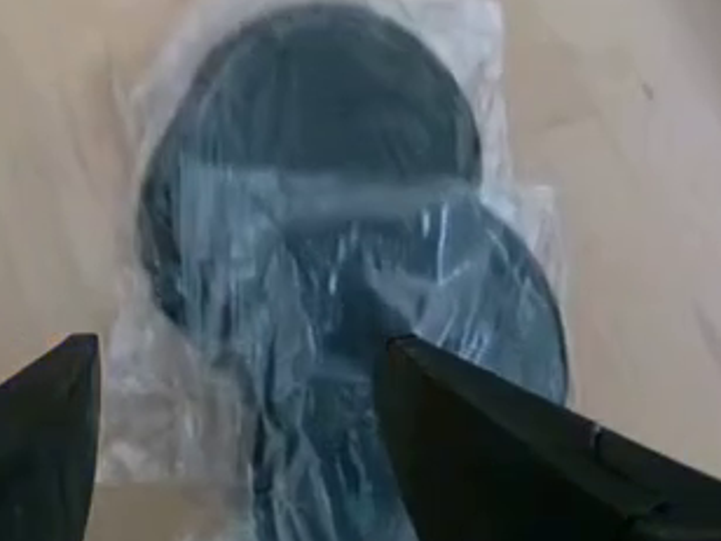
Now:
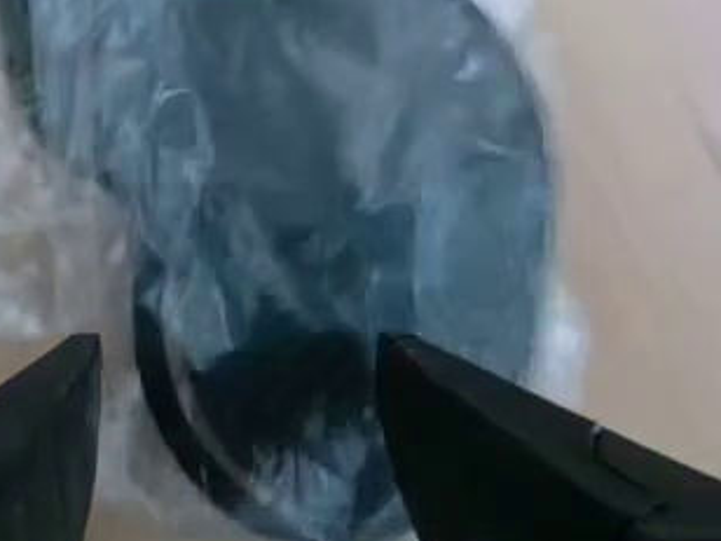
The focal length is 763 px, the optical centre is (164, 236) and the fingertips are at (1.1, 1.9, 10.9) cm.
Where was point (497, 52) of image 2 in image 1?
[528, 269]
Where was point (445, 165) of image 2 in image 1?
[489, 354]
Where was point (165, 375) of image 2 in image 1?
[271, 525]
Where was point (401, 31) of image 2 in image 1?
[454, 252]
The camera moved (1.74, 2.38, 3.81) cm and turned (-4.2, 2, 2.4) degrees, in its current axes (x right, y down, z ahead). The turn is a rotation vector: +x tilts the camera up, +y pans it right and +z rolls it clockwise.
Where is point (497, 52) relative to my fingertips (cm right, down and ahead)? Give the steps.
In image 1: (528, 269)
Lens distortion: small
Without the rotation = (528, 269) rotated by (4.2, -2, -2.4) degrees = (496, 198)
Shift in y = 198 - 52 = 146 px
Pixels from centre = 198 - 236 = -38 px
Depth = (focal length × move down - pixels from centre × move ahead) / shift = (763 × 2.38 - (-38) × 3.81) / 146 = (1815.94 - (-144.78)) / 146 = 1960.72 / 146 = 13.4 cm
Right of the camera = (x - centre x) × depth / focal length = (497 - 164) × 13.4 / 763 = 5.8 cm
Down from the camera = (y - centre y) × depth / focal length = (52 - 236) × 13.4 / 763 = -3.2 cm
Offset = (right, down, depth) - fingertips = (5.8, -3.2, 13.4) - (1.1, 1.9, 10.9) = (4.7, -5.1, 2.5) cm
If I closed now, would that point be between the fingertips? no
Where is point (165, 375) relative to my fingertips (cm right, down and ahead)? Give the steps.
In image 1: (271, 525)
Lens distortion: small
Without the rotation = (271, 525) rotated by (4.2, -2, -2.4) degrees = (252, 458)
Shift in x = 252 - 165 = 87 px
Pixels from centre = 252 - 164 = 88 px
Depth = (focal length × move right - pixels from centre × move ahead) / shift = (763 × 1.74 - 88 × 3.81) / 87 = (1327.62 - 335.28) / 87 = 992.34 / 87 = 11.4 cm
Right of the camera = (x - centre x) × depth / focal length = (165 - 164) × 11.4 / 763 = 0.0 cm
Down from the camera = (y - centre y) × depth / focal length = (375 - 236) × 11.4 / 763 = 2.1 cm
Offset = (right, down, depth) - fingertips = (0.0, 2.1, 11.4) - (1.1, 1.9, 10.9) = (-1.1, 0.2, 0.5) cm
If I closed now, would that point be between the fingertips? yes
